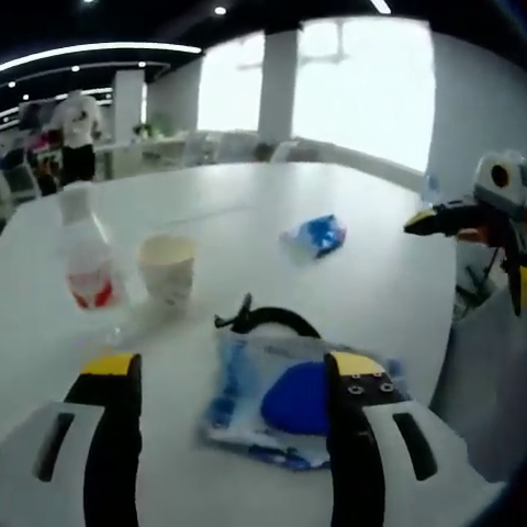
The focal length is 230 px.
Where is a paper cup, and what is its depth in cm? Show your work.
Location: (167, 255)
Endpoints: (162, 307), (168, 234)
Span in the image = √((168 − 162)² + (307 − 234)²) = 73 px
Physical span ≈ 9.0 cm
Depth = focal length × physical span ÷ span in the image = 230 × 9.0 ÷ 73 = 28.4 cm
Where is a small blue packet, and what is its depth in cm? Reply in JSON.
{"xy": [321, 235], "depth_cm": 46.6}
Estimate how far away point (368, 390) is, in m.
0.068
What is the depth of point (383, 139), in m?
1.804
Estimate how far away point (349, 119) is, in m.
2.020
